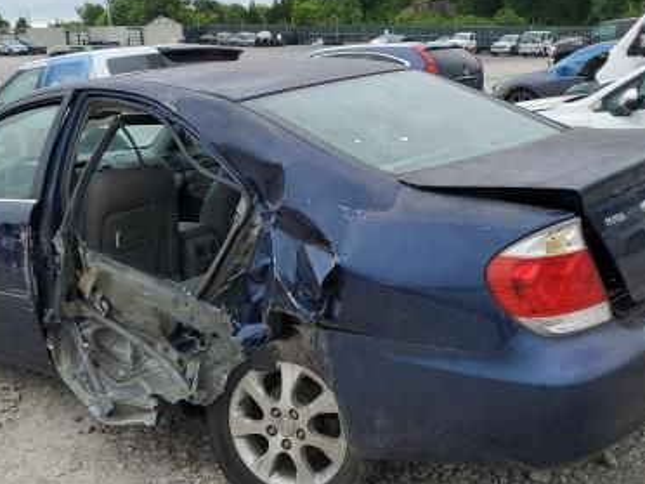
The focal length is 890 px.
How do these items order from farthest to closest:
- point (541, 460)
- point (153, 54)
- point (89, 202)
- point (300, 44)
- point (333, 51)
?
point (300, 44) → point (333, 51) → point (153, 54) → point (89, 202) → point (541, 460)

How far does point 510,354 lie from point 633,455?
1.17 metres

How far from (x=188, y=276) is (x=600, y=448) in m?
2.07

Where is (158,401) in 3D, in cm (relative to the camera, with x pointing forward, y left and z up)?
(348, 65, -63)

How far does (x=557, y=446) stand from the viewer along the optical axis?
256 cm

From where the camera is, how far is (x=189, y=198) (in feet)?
14.2

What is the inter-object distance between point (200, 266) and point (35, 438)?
1072 mm

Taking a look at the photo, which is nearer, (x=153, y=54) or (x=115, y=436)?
(x=115, y=436)

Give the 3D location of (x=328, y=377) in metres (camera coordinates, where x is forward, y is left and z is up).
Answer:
(2.87, -0.02, -0.44)

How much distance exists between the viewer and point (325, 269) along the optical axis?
2.79 meters

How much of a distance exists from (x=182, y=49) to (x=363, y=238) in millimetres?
6519

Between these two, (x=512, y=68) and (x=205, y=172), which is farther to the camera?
(x=512, y=68)

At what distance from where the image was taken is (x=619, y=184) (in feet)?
9.01

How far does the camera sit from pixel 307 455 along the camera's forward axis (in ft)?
10.2

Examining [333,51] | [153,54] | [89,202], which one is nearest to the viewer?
[89,202]

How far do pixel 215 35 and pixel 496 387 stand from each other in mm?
69456

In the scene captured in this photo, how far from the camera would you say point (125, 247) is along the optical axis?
154 inches

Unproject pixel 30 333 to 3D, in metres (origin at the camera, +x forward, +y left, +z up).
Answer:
(3.87, 1.30, -0.41)

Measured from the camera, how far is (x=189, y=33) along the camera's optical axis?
224 feet

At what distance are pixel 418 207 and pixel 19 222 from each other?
195cm

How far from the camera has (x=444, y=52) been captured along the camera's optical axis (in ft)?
44.9

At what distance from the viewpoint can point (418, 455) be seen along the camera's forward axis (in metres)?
2.77

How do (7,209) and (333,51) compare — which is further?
(333,51)
